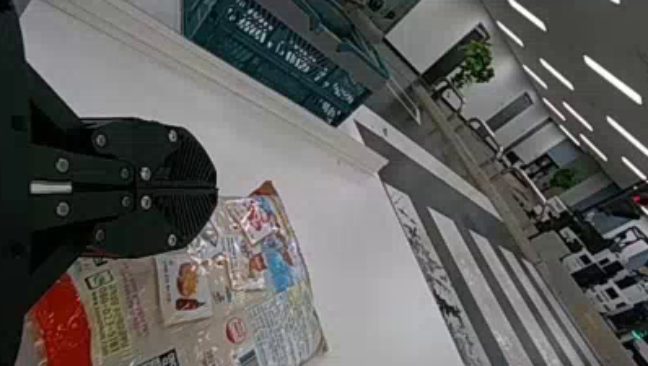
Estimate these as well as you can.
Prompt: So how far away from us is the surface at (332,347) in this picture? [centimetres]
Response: 35.4 cm.

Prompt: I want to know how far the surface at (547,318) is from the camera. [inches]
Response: 166.2 in.

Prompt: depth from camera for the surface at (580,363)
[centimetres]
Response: 398.9 cm.

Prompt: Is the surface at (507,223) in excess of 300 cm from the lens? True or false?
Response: True.

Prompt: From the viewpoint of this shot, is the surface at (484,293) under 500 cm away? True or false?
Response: True.

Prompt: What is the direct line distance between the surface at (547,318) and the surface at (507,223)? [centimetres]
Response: 218.4 cm.

